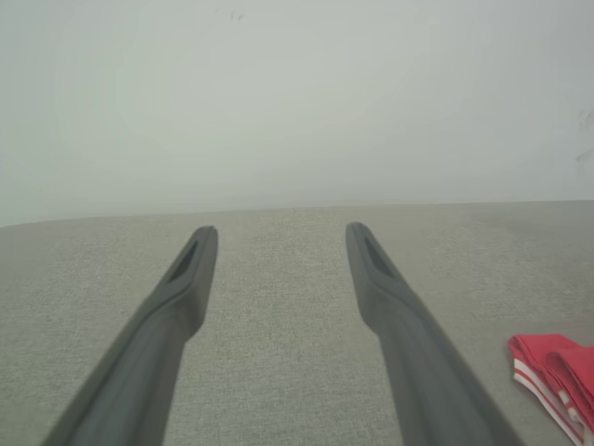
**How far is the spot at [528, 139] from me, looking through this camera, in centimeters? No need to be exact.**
It's 66 cm away.

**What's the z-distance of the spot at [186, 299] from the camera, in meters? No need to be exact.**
Depth: 0.08 m.

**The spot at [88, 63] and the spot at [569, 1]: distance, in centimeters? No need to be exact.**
About 83 cm apart.

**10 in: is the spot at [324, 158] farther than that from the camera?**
yes

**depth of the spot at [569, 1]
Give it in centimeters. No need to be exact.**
Roughly 53 cm from the viewpoint.

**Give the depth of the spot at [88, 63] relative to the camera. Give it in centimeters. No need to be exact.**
That's 50 cm.

